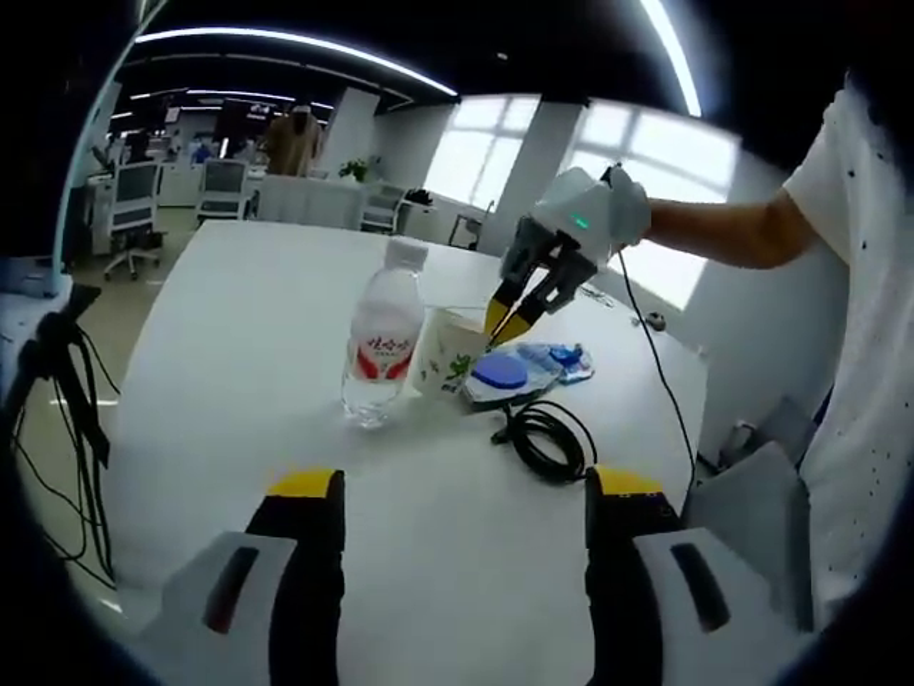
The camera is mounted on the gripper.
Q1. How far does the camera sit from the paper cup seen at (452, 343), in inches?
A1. About 11.0 inches.

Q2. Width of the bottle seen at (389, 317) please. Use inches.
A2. Probably around 2.2 inches.

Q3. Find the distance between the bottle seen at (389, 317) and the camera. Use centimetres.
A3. I'd say 22.2 centimetres.

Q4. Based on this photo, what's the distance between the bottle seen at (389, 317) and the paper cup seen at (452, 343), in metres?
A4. Straight line: 0.076 metres.

